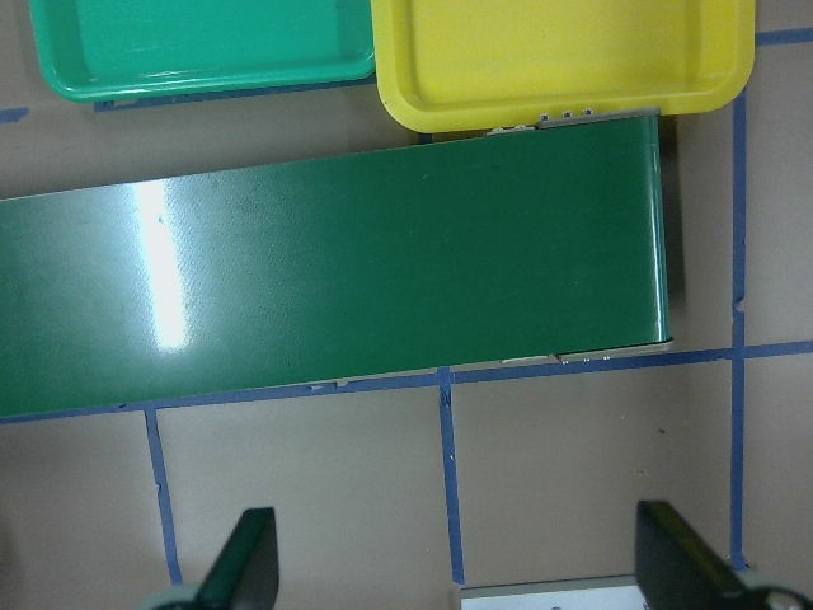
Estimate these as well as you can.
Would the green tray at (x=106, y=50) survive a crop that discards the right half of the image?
yes
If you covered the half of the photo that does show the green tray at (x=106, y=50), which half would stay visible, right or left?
right
